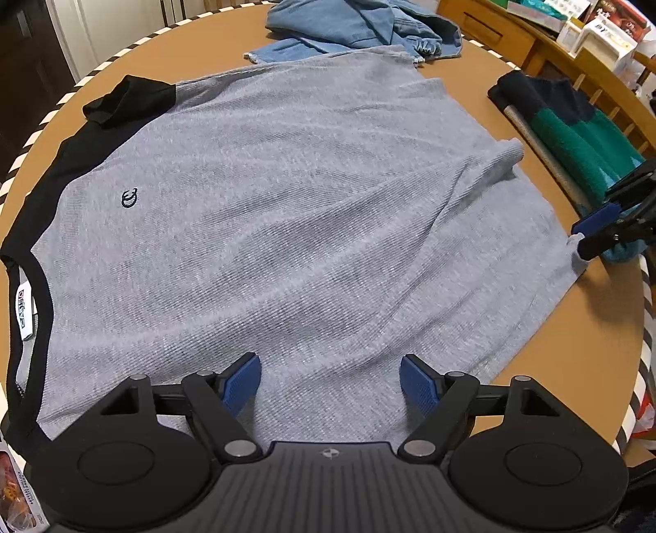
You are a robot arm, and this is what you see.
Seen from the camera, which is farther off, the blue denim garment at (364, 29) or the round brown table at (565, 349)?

The blue denim garment is the more distant one.

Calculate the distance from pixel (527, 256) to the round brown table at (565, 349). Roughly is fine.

My estimate is 8 cm.

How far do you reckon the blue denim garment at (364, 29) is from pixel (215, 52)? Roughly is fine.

~20 cm

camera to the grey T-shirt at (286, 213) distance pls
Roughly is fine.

Roughly 20 cm.

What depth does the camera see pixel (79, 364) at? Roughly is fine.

Approximately 14 cm.

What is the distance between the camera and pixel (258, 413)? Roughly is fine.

Its depth is about 15 cm.

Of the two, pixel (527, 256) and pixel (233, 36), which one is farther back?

The farther one is pixel (233, 36).

